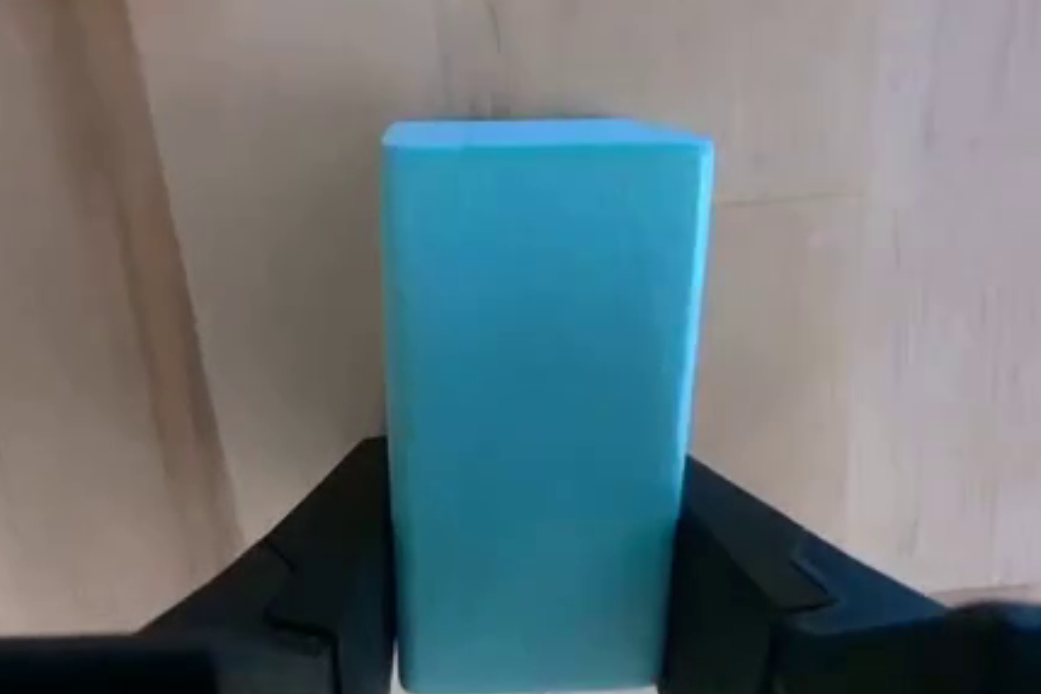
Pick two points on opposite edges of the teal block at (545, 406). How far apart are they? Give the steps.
Actual size ≈ 2.9 cm
Opposite edges: (389, 406), (690, 406)
Size in pixels = 690 − 389 = 301 px
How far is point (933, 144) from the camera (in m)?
0.096
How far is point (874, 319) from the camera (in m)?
0.103
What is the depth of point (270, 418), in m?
0.107
